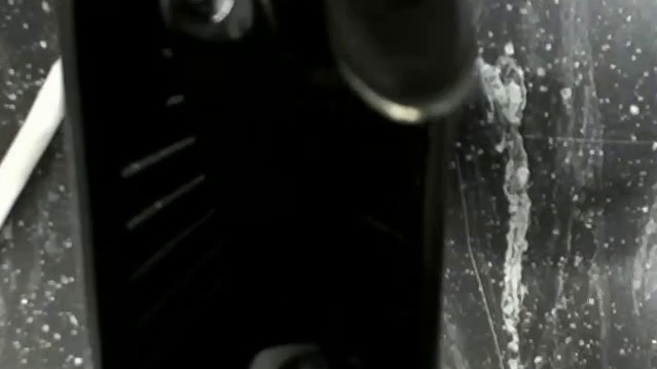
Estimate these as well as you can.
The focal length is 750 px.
What's the depth to the spot at pixel (572, 310)?
Roughly 0.23 meters from the viewpoint.
How far into the scene is the spot at pixel (546, 188), counting from the camera?
Its depth is about 0.23 meters.
What's the z-distance of the spot at pixel (508, 45) from the camera?
I'd estimate 0.22 meters.
At what distance from the camera does the spot at pixel (628, 16) appear?
0.21 meters from the camera.
Give the depth of the spot at pixel (521, 105) relative to the camera.
Looks like 0.22 meters.
